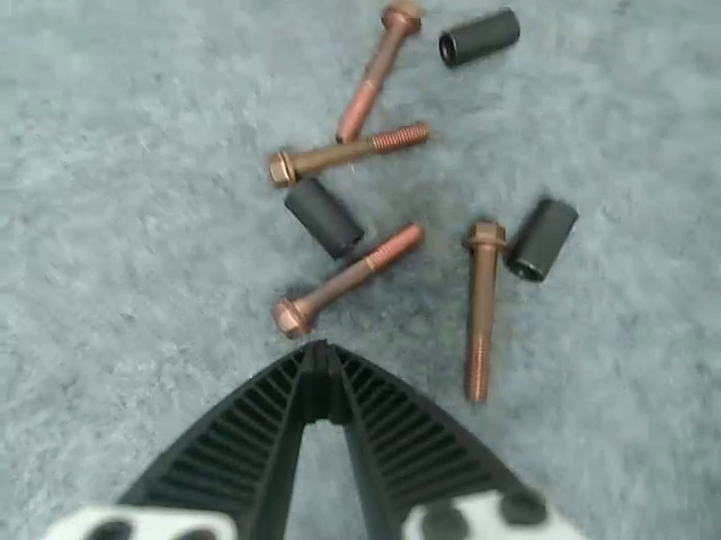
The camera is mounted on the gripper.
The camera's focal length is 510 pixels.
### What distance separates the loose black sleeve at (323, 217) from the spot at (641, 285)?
Estimated: 14.4 cm.

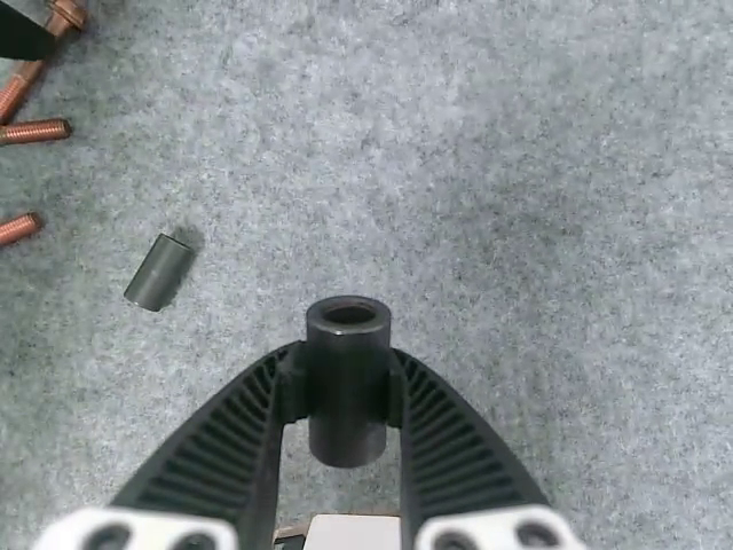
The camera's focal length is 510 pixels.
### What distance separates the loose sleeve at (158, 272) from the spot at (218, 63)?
Estimated: 11.2 cm.

